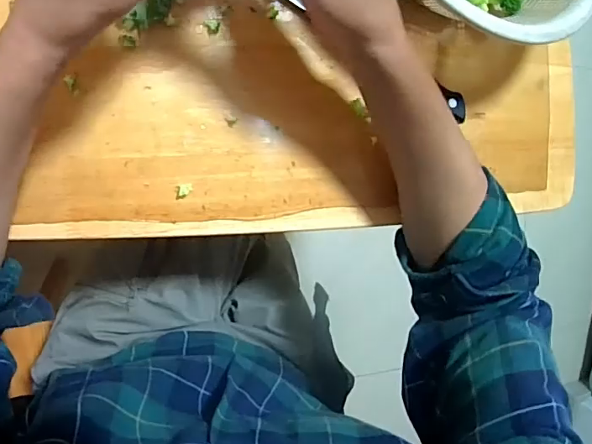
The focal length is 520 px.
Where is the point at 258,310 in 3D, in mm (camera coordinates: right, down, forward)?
(-38, 92, 539)

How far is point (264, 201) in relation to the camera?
0.354 m

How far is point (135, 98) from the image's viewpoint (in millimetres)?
319

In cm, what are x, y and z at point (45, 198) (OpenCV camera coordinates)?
(-16.3, -1.4, 31.0)

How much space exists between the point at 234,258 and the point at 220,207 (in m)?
0.191

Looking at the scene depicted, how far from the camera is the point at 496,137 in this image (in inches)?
16.02

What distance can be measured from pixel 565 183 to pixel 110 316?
1.491ft

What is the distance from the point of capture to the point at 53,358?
47.6 centimetres

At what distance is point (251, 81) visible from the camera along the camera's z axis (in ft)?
1.118

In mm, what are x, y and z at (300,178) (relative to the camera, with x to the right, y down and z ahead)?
(4, -30, 358)

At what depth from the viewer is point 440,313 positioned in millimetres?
356

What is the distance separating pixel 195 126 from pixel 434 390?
0.256 metres

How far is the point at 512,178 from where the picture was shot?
1.378 feet

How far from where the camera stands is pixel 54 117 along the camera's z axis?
30.3 centimetres

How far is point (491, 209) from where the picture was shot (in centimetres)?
33.2
